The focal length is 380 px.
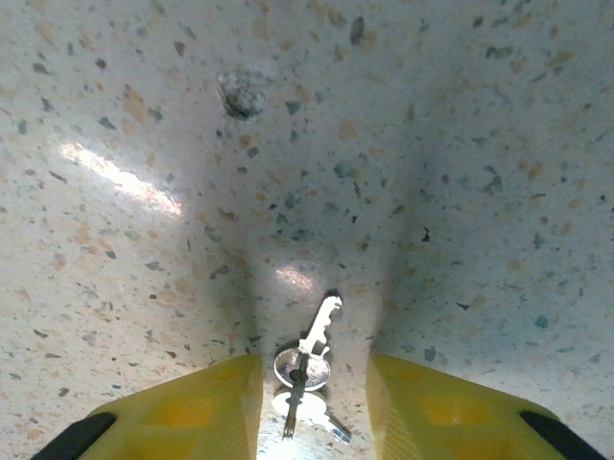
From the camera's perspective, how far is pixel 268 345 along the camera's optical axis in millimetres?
91

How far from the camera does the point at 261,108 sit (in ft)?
0.204

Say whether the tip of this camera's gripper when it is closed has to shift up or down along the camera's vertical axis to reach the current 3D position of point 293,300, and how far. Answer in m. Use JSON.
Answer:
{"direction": "up", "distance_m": 0.020}

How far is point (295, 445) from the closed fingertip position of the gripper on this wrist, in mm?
35

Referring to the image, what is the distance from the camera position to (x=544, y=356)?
0.302ft

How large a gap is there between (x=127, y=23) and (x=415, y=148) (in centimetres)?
5.0

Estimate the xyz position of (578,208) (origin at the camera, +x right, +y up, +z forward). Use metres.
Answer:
(0.052, 0.005, 0.071)

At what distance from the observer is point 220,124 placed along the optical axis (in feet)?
0.208

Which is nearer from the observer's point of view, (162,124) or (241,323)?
(162,124)

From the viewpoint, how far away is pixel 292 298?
83 mm

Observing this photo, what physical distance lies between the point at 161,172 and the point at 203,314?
3.4 cm

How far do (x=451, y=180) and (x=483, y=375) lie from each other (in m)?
0.057

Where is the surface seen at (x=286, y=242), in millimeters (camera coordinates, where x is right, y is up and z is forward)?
(-4, -2, 76)

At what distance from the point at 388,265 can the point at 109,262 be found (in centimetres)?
5.8

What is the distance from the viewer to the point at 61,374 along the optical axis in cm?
9.6

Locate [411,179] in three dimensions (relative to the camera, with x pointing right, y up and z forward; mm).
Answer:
(19, 10, 68)

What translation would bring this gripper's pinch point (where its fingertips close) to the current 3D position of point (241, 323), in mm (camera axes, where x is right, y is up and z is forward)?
(-17, 14, -6)

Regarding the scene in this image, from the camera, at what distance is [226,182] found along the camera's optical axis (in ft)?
0.226

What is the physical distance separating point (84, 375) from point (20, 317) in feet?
0.072

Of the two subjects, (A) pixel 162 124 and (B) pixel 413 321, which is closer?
(A) pixel 162 124

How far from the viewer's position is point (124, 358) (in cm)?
9.3

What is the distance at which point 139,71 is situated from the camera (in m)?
0.059

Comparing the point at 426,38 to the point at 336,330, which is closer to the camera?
the point at 426,38

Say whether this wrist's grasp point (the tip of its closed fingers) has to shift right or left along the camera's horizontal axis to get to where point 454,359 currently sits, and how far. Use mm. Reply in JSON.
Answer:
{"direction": "right", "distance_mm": 35}

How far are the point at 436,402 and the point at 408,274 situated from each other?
1.00 inches
